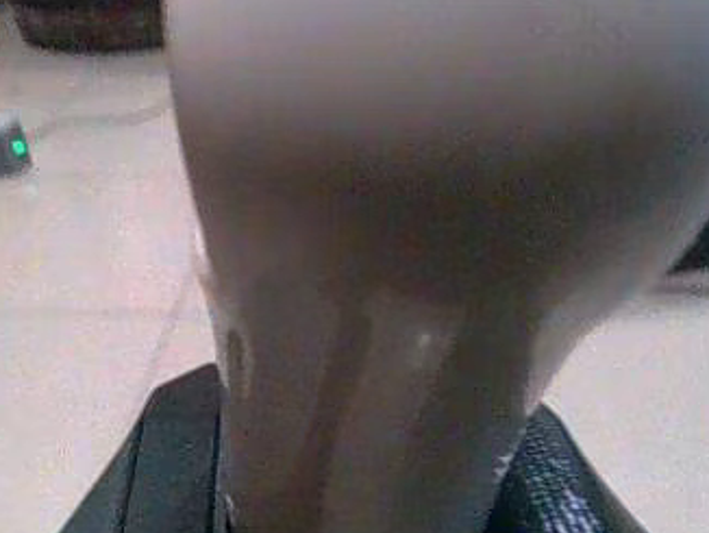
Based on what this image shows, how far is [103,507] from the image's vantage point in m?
0.07

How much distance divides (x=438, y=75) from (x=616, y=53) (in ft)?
0.04

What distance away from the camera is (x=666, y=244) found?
0.07 metres

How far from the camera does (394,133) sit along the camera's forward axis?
0.06 metres

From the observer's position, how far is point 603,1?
0.194 feet

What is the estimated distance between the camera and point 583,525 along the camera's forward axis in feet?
0.22

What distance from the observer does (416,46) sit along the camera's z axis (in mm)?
58

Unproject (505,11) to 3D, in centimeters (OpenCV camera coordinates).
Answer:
(0.9, -1.6, 5.8)

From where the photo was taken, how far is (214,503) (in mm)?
66

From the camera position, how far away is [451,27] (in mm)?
58

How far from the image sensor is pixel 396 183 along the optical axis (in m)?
0.06

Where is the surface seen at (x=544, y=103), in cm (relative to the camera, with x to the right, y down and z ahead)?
(1.2, -1.1, 6.0)

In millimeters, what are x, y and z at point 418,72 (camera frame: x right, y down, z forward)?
(4, -13, 59)
